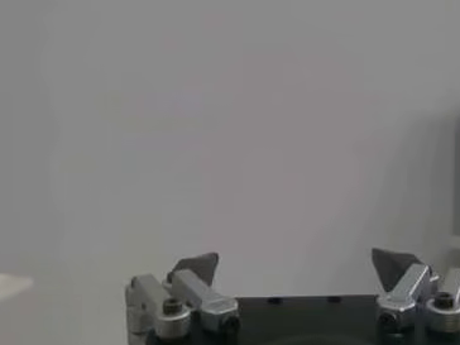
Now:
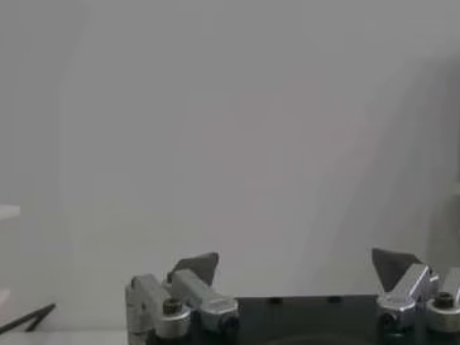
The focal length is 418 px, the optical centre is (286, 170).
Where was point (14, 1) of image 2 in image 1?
[32, 74]
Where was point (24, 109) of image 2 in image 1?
[37, 172]
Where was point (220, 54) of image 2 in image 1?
[222, 118]
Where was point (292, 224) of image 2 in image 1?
[292, 279]
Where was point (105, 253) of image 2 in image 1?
[109, 311]
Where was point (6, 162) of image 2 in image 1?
[18, 223]
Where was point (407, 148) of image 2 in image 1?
[403, 202]
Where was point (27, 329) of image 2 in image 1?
out of view
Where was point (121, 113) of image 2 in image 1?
[128, 174]
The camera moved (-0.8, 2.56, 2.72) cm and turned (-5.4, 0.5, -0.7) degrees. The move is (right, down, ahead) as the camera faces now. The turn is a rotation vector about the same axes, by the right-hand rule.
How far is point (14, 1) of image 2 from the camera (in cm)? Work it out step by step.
In image 1: (32, 74)
Lens distortion: small
Corrected for the turn = (32, 74) rotated by (5.4, -0.5, 0.7) degrees = (21, 28)
Disparity in y = 28 − 1 = 27 px
Pixels from centre = 28 − 170 = -142 px
Depth = (focal length × move down − pixels from centre × move ahead) / disparity = (418 × 2.56 − (-142) × 2.72) / 27 = (1070.08 − (-386.24)) / 27 = 1456.32 / 27 = 53.9 cm
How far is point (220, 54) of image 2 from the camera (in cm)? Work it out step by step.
In image 1: (222, 118)
Lens distortion: small
Corrected for the turn = (222, 118) rotated by (5.4, -0.5, 0.7) degrees = (218, 76)
Disparity in y = 76 − 54 = 22 px
Pixels from centre = 76 − 170 = -94 px
Depth = (focal length × move down − pixels from centre × move ahead) / disparity = (418 × 2.56 − (-94) × 2.72) / 22 = (1070.08 − (-255.68)) / 22 = 1325.76 / 22 = 60.3 cm
